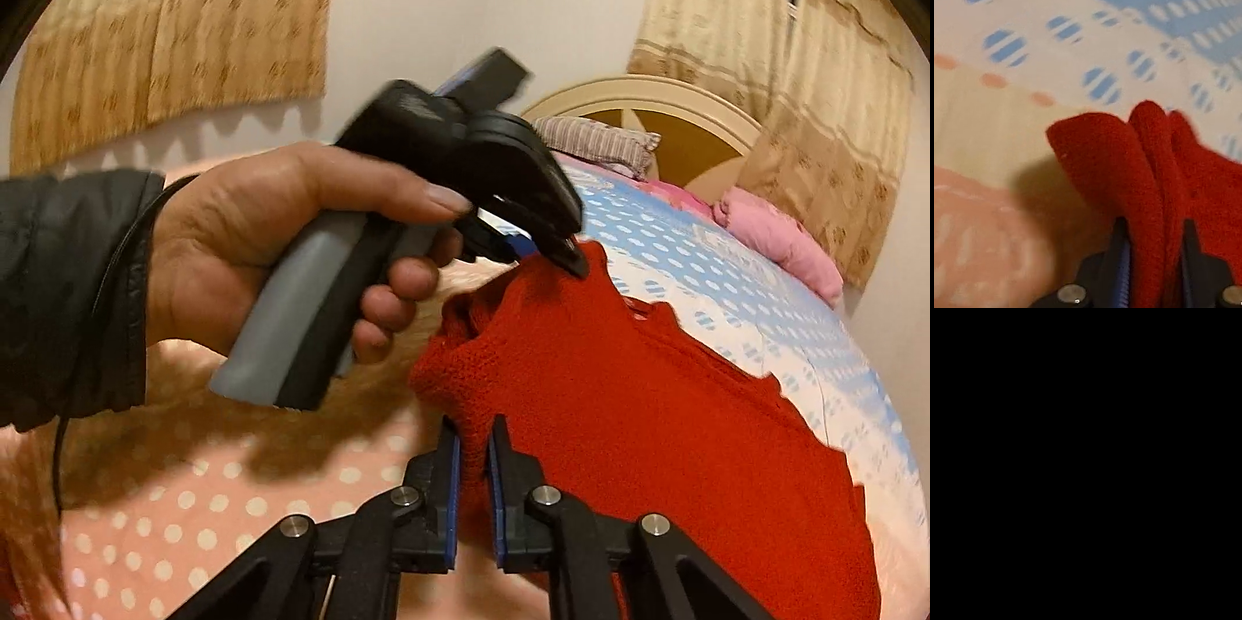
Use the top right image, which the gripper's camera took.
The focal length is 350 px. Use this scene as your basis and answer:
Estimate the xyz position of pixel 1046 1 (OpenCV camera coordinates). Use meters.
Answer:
(-0.036, -0.118, 0.255)

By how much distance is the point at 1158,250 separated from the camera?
0.322ft

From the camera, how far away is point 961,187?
0.150 m

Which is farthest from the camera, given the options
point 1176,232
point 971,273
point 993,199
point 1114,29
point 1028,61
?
point 1114,29

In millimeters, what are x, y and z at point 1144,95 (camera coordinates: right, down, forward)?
(42, -44, 255)

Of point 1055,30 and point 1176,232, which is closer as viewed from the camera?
point 1176,232

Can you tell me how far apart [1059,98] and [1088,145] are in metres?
0.084

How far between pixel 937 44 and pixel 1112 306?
168 mm

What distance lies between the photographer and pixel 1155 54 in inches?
11.81

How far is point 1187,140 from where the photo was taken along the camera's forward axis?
23.4 cm

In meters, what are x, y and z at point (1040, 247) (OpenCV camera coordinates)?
(-0.023, 0.042, 0.154)

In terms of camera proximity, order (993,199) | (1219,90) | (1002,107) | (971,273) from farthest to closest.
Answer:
(1219,90) → (1002,107) → (993,199) → (971,273)

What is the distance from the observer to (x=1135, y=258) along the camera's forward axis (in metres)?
0.098

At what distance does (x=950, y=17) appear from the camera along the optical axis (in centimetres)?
19.2

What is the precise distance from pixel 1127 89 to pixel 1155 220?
6.29 inches

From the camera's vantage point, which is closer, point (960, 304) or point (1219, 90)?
point (960, 304)

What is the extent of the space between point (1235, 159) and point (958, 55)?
8.97 inches

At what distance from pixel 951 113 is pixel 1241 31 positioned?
518 millimetres

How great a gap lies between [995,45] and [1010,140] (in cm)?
6.6

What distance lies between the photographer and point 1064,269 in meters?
0.154

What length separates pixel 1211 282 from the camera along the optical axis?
3.15 inches

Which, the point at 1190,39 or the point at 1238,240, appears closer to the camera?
the point at 1238,240

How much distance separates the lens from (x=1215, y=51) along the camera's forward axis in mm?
397
